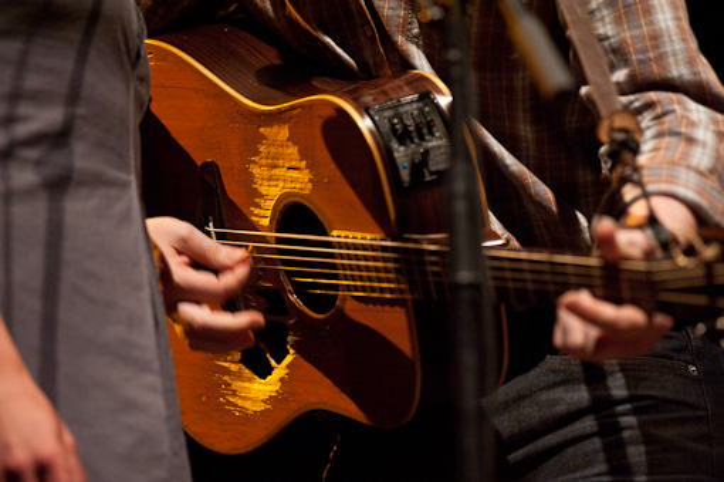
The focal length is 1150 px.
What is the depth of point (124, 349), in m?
0.799
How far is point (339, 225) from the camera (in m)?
0.976
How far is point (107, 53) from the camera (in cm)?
82.4
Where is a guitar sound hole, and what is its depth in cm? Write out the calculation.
Pixel: (308, 259)
Edge pixels: (293, 205), (324, 313)
Apparent size = √((324 − 293)² + (313 − 205)²) = 112 px
Actual size ≈ 10.0 cm
Depth = focal length × actual size ÷ apparent size = 1150 × 10.0 ÷ 112 = 102.7 cm
